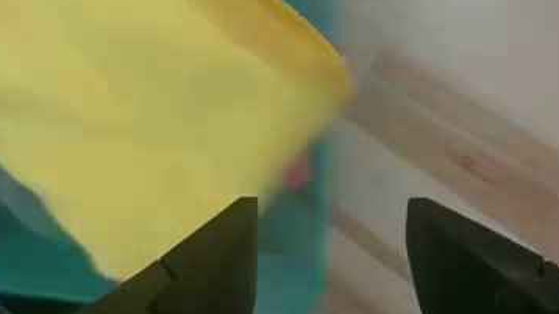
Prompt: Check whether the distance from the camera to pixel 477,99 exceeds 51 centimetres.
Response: no

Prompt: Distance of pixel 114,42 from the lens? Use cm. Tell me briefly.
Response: From where the picture was taken, pixel 114,42 is about 17.8 centimetres away.

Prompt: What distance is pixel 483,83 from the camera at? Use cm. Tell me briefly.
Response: From the lens, pixel 483,83 is about 21.9 centimetres away.

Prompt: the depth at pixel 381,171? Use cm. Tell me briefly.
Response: Seen from the camera, pixel 381,171 lies at a depth of 22.9 centimetres.

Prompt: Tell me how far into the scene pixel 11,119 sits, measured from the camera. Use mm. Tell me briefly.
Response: Relative to the camera, pixel 11,119 sits at a depth of 195 millimetres.

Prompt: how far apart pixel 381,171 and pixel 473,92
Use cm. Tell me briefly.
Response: Straight-line distance, pixel 381,171 to pixel 473,92: 5.3 centimetres.

